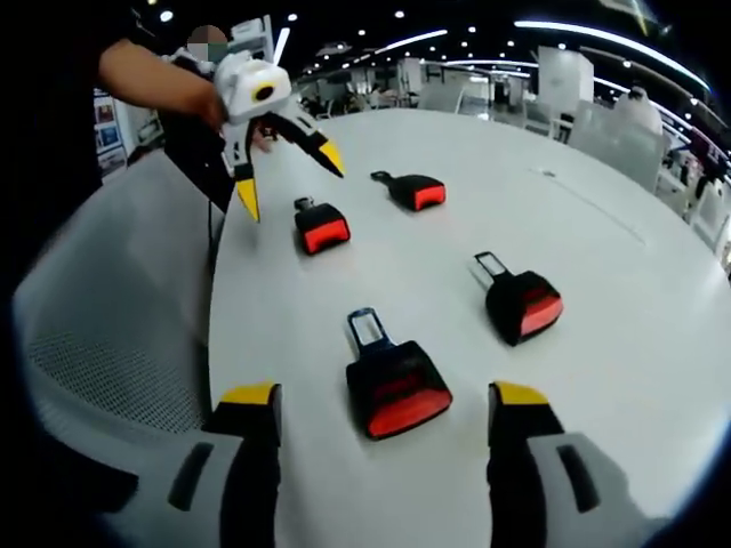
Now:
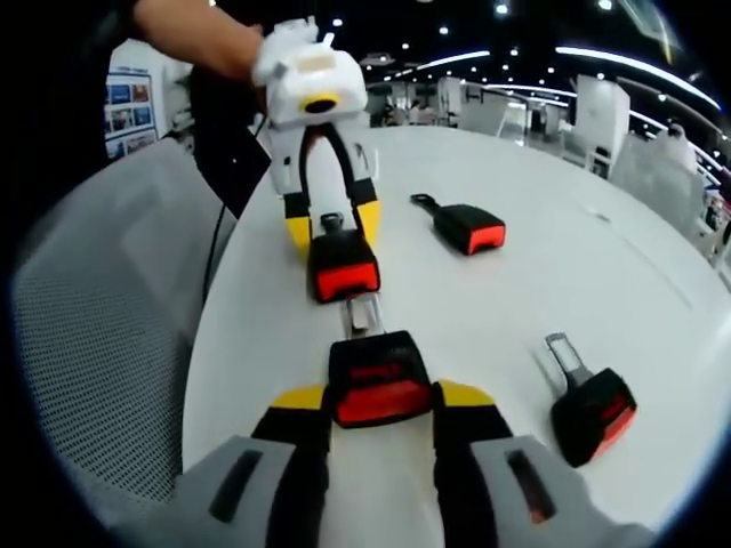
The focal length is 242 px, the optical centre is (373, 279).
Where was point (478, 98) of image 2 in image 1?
[438, 76]
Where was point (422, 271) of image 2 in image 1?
[380, 226]
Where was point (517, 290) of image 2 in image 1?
[457, 231]
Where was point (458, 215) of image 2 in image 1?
[407, 182]
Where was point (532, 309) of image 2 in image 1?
[469, 242]
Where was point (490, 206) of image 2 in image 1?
[439, 175]
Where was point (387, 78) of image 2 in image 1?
[346, 65]
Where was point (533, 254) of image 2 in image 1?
[473, 205]
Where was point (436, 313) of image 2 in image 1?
[393, 251]
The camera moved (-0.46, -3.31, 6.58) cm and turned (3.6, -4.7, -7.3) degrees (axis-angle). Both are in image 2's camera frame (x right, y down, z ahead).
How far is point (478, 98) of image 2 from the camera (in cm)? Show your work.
Same point in image 1: (438, 76)
Lens distortion: too large to triangulate
Estimated depth ≈ 431.1 cm
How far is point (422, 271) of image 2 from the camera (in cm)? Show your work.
Same point in image 1: (380, 226)
Lens distortion: small
Without the rotation = (380, 226) rotated by (-3.6, 4.7, 7.3) degrees = (405, 244)
Parallax in y = 244 - 271 = -27 px
Pixels from centre = 244 - 279 = -35 px
Depth = (focal length * move down - pixels from centre * move ahead) / parallax = (242 * (-3.31) - (-35) * 6.58) / (-27) = (-801.02 - (-230.3)) / (-27) = -570.72 / (-27) = 21.1 cm
